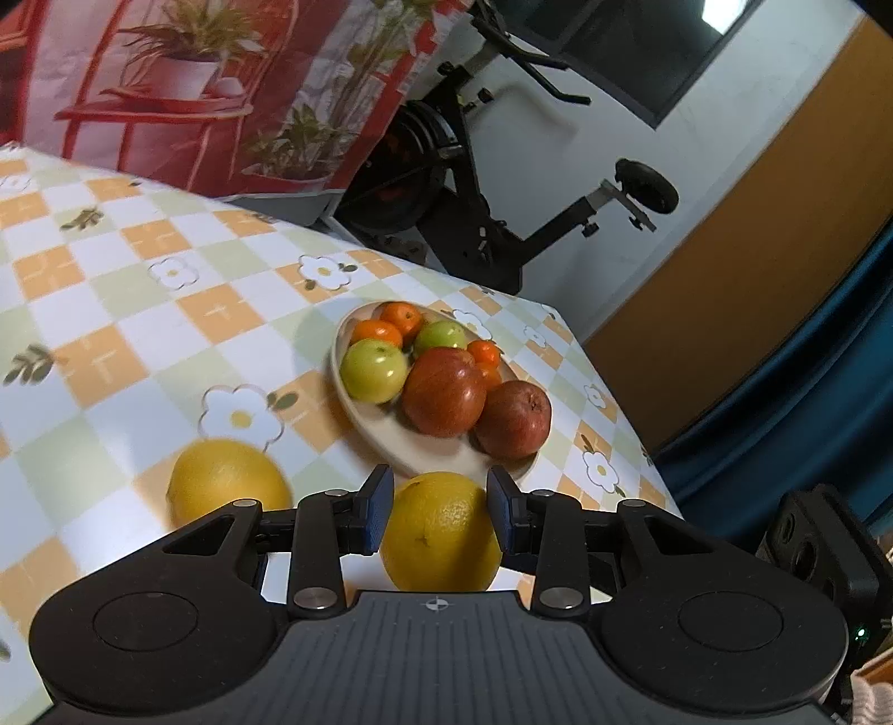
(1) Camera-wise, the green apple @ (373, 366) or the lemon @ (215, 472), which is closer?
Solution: the lemon
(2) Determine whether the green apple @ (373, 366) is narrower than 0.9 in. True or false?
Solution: false
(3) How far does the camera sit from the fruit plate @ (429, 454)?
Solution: 12.1 in
